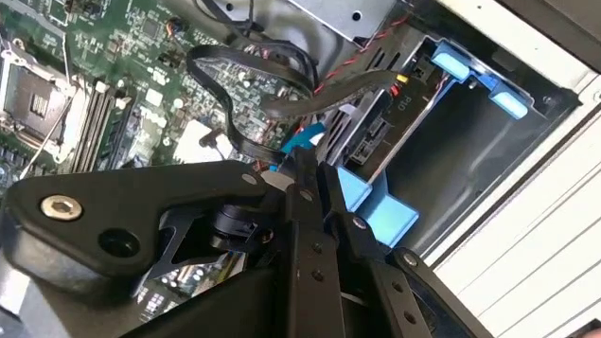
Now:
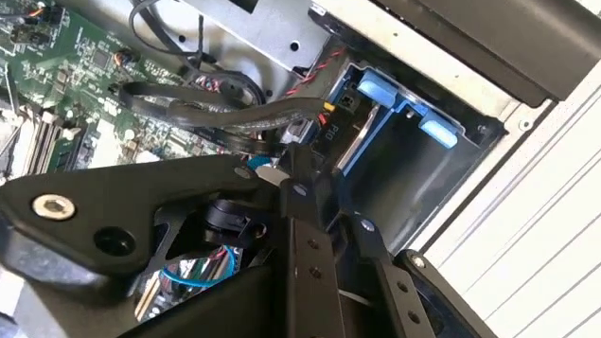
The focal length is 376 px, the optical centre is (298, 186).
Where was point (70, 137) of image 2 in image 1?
[122, 106]
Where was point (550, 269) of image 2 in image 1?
[587, 238]
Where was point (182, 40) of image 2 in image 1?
[229, 8]
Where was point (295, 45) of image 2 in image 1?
[357, 15]
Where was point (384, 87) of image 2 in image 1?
[459, 59]
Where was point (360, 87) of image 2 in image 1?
[435, 59]
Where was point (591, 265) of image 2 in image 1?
out of view
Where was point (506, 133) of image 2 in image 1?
[580, 104]
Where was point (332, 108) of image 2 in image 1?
[405, 80]
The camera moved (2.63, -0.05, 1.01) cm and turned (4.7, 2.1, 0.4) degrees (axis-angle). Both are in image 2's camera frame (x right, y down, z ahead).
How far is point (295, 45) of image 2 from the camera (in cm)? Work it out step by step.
In image 1: (357, 15)
Lens distortion: small
With the camera's turn undone = (357, 15) rotated by (-4.7, -2.1, -0.4) degrees = (340, 51)
Parallax in x = 340 − 295 = 45 px
Pixels from centre = 340 − 298 = 42 px
Depth = (focal length × move right − pixels from centre × move ahead) / parallax = (376 × 2.63 − 42 × 1.01) / 45 = (988.88 − 42.42) / 45 = 946.46 / 45 = 21.0 cm
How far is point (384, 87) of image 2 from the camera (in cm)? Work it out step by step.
In image 1: (459, 59)
Lens distortion: small
With the camera's turn undone = (459, 59) rotated by (-4.7, -2.1, -0.4) degrees = (439, 93)
Parallax in x = 439 − 384 = 55 px
Pixels from centre = 439 − 298 = 141 px
Depth = (focal length × move right − pixels from centre × move ahead) / parallax = (376 × 2.63 − 141 × 1.01) / 55 = (988.88 − 142.41) / 55 = 846.47 / 55 = 15.4 cm
